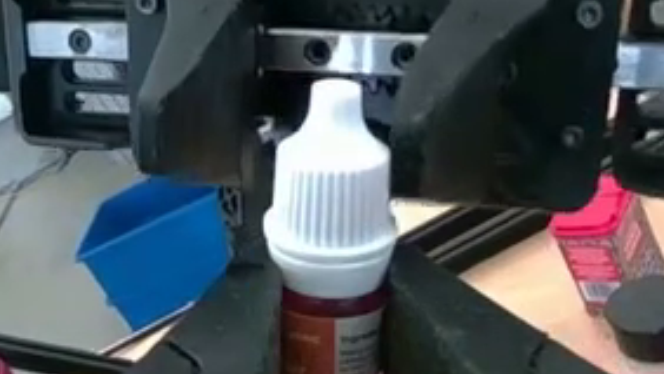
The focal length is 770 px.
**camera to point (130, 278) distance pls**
2.36m.

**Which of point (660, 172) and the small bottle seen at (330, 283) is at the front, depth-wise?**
The small bottle seen at (330, 283).

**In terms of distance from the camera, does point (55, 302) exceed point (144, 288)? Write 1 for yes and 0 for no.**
1

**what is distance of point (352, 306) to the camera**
0.10m.

